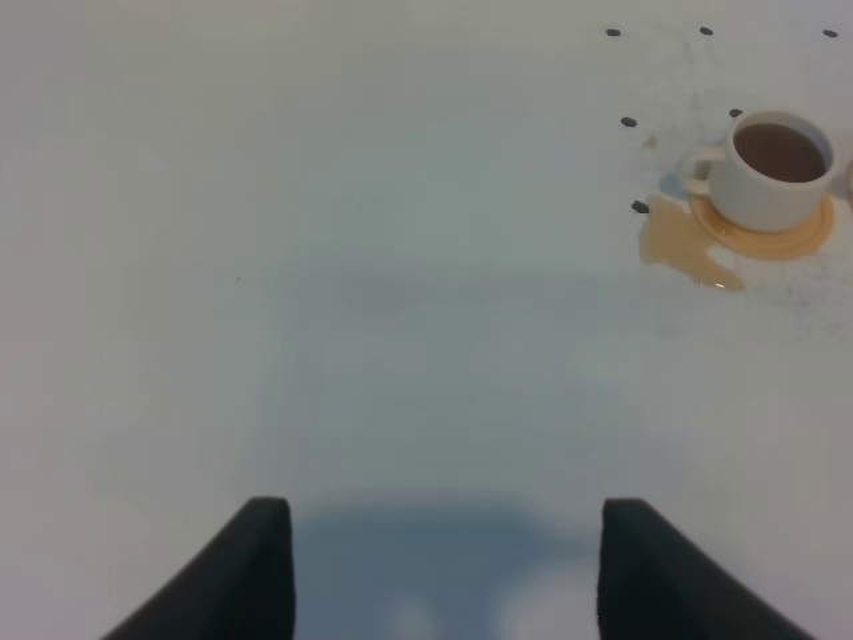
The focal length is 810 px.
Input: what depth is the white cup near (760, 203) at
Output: 37.5 cm
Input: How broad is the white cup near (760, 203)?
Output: 5.0 cm
